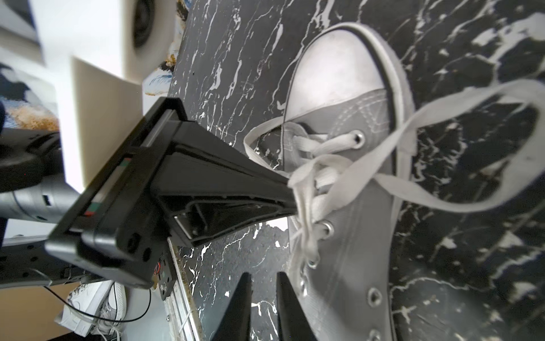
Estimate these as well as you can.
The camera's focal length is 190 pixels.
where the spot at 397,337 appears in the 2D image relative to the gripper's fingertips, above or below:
Below
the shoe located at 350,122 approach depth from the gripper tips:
4.7 centimetres
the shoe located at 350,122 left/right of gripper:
Right
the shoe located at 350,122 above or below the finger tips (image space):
Above
